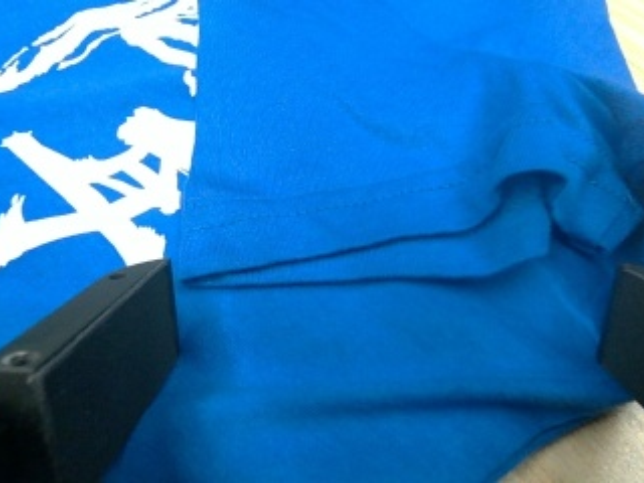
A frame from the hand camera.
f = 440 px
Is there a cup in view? No, there isn't.
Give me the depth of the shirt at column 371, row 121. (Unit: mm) Around 103 millimeters
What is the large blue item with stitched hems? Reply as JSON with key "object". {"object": "shirt"}
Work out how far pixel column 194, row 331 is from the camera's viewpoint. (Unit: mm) Around 85 millimeters
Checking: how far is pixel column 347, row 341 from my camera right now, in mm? Around 82 millimeters
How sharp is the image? The image is slightly soft and grainy, but folds and stitching are still visible.
